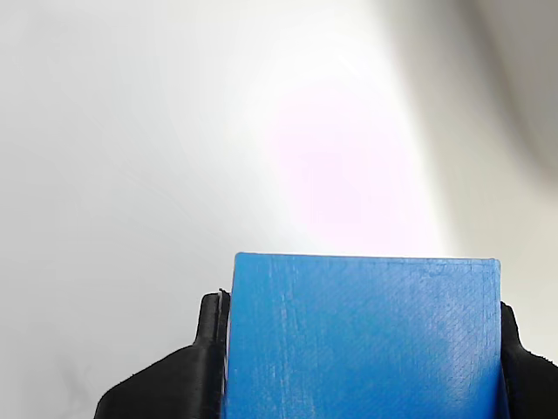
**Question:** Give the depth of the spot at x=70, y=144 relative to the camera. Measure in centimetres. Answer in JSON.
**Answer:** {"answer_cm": 23.0}

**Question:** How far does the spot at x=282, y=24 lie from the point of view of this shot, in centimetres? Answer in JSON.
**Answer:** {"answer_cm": 25.8}

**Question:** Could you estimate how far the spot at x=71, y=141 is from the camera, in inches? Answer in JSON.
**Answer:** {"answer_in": 9.1}

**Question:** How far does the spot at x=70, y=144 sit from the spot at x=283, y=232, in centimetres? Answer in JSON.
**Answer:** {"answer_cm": 9.5}

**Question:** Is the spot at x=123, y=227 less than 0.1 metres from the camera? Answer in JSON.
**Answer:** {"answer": false}

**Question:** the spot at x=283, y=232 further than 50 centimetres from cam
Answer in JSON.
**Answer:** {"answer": false}

